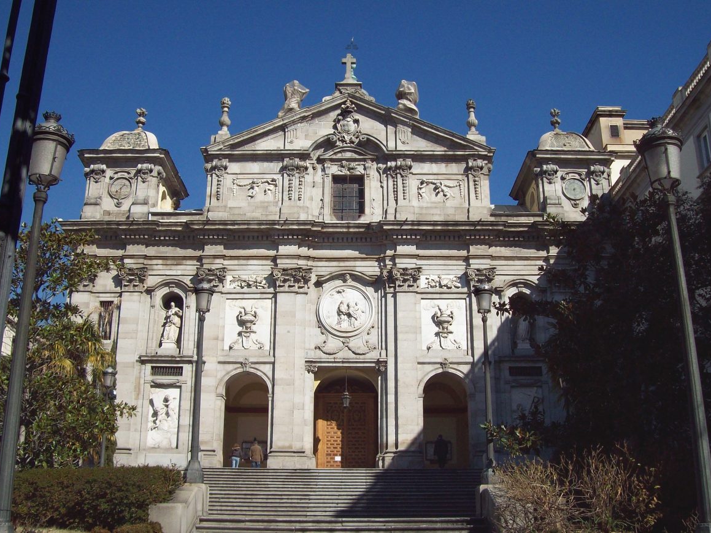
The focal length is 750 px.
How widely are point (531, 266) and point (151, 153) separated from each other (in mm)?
17202

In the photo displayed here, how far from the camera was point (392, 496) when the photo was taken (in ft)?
81.3

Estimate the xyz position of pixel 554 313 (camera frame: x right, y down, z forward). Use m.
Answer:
(5.45, 1.28, 20.62)

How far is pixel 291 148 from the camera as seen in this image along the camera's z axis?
33.4m

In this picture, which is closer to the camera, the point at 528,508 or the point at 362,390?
the point at 528,508

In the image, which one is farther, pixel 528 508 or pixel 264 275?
pixel 264 275

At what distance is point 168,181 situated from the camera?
3520 centimetres

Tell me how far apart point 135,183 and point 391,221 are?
11.4 metres

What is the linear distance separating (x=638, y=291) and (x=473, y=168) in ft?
47.2

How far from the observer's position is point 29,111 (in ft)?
25.6

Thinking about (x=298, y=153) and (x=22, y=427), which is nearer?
(x=22, y=427)

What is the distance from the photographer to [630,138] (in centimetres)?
4284

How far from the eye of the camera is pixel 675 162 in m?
12.5

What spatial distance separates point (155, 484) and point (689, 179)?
2125 cm

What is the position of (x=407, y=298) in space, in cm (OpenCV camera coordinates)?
(216, 132, 3115)

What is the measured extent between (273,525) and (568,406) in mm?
8696

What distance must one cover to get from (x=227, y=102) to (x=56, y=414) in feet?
58.0

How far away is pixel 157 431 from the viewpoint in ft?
97.3

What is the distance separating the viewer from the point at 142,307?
31415mm

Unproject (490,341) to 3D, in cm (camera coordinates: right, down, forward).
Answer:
(559, 312, 3112)

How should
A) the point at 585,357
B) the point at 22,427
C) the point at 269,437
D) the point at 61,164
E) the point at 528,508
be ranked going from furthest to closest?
1. the point at 269,437
2. the point at 22,427
3. the point at 585,357
4. the point at 528,508
5. the point at 61,164

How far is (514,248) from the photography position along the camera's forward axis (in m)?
32.3

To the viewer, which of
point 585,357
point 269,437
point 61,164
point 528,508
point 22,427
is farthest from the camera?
point 269,437
